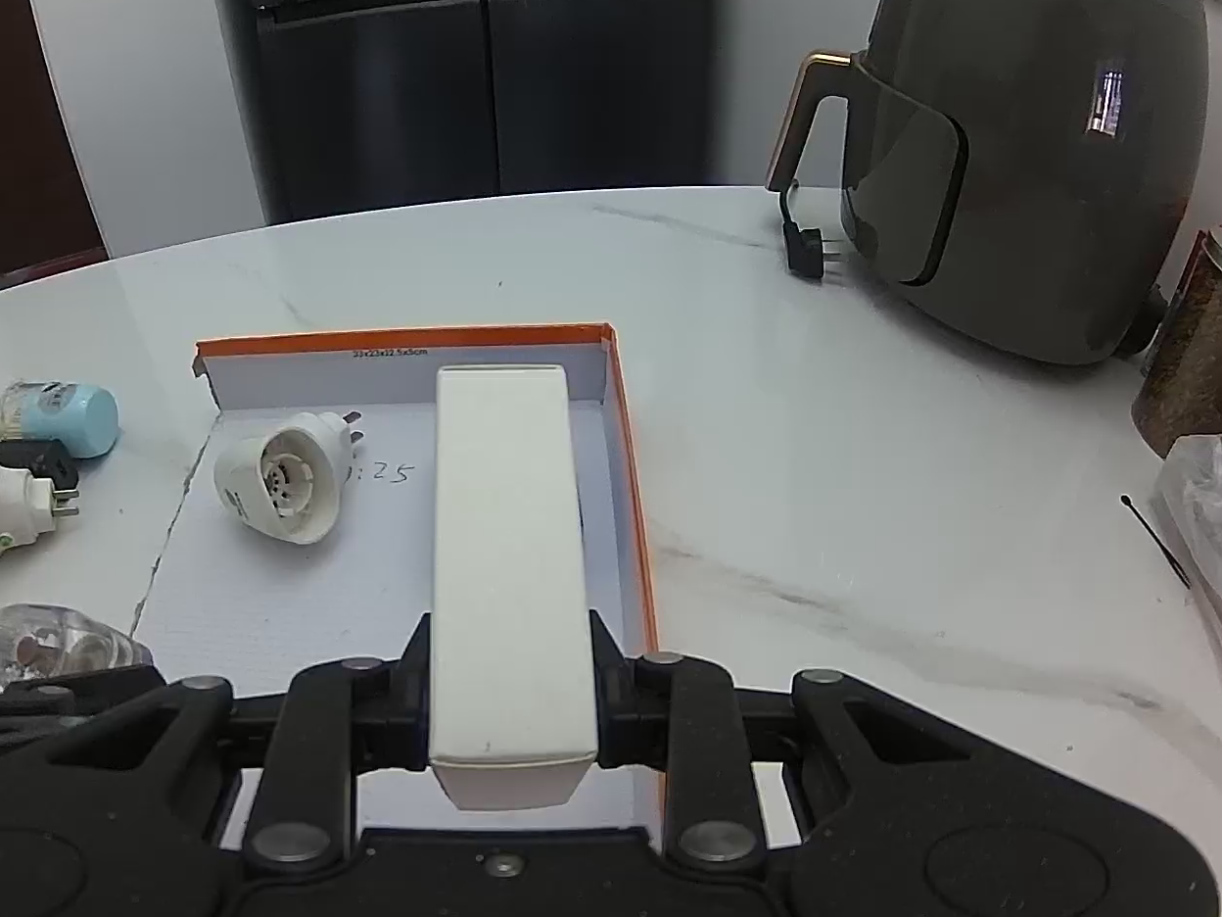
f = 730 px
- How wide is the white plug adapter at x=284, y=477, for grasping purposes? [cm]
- The white plug adapter at x=284, y=477: about 5.5 cm.
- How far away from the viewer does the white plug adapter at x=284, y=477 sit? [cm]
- About 30.9 cm from the camera.
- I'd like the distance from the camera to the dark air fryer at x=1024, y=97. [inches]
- The camera is 11.7 in from the dark air fryer at x=1024, y=97.
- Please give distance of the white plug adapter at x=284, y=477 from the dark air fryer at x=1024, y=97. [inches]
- Roughly 17.3 in.
